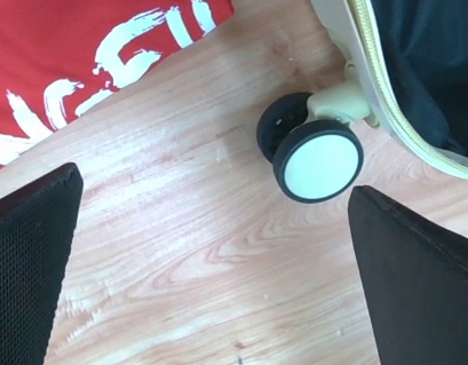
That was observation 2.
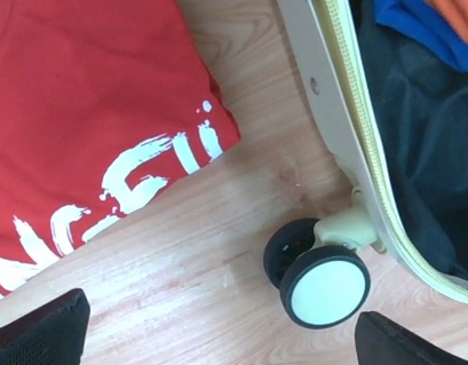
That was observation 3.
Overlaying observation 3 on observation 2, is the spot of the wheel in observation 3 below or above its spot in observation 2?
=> Below
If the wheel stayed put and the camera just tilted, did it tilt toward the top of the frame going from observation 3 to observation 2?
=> No
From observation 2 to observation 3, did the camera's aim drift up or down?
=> Up
